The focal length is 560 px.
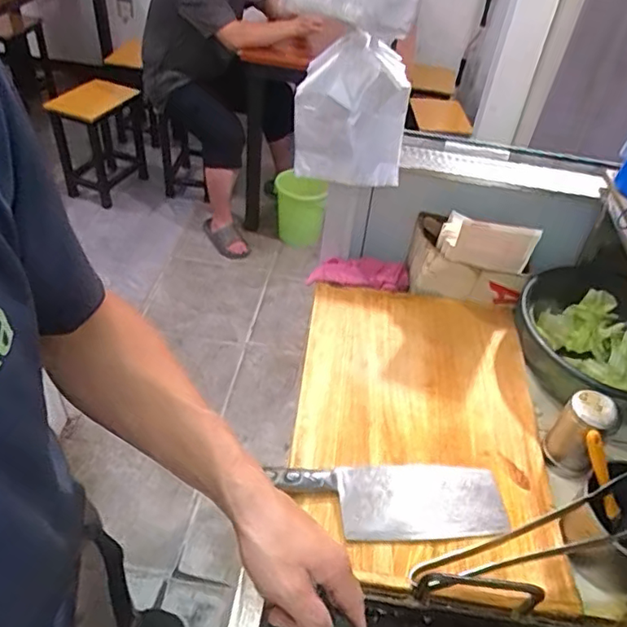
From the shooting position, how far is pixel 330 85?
71.4 centimetres

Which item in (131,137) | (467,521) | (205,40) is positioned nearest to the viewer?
(467,521)

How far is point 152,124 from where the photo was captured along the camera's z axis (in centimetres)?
226.2

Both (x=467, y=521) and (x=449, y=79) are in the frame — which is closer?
(x=467, y=521)

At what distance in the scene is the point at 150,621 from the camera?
1115mm

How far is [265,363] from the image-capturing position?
1657 mm

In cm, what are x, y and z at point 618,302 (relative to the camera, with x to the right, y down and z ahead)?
(46.2, -1.7, 84.6)

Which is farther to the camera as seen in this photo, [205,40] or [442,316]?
[205,40]

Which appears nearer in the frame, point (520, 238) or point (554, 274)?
point (520, 238)

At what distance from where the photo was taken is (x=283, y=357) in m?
1.660

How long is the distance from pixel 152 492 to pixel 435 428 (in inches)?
33.99

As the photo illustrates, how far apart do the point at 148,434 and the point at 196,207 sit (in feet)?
5.734

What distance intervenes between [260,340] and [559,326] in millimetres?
1009

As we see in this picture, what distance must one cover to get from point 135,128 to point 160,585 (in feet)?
5.583

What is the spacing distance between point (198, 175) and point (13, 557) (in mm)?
2048

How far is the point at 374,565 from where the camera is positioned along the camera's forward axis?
585 mm

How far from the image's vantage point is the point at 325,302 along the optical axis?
2.788 ft

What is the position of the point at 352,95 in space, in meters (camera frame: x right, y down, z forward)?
(0.051, -0.280, 0.719)

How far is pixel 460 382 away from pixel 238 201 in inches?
58.15

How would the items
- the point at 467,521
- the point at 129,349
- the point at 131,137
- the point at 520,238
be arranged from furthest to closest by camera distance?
the point at 131,137 → the point at 520,238 → the point at 467,521 → the point at 129,349

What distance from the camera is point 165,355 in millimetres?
455

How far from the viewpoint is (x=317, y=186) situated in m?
1.790

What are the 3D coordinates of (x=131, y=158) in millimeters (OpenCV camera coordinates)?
(-730, -623, 2244)
